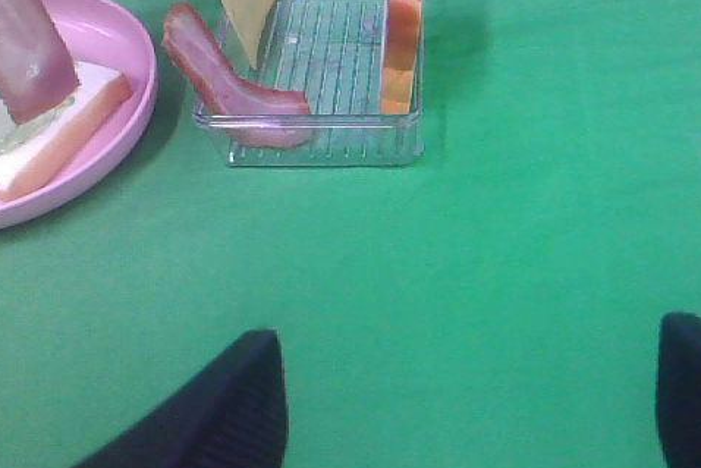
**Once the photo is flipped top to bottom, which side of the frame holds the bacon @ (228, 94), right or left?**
Left.

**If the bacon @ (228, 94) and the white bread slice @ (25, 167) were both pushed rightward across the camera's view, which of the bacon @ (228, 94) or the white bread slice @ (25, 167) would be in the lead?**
The bacon.

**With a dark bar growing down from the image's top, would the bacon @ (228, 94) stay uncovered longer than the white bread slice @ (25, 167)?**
No.

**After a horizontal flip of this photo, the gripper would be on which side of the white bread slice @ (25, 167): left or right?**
Left.

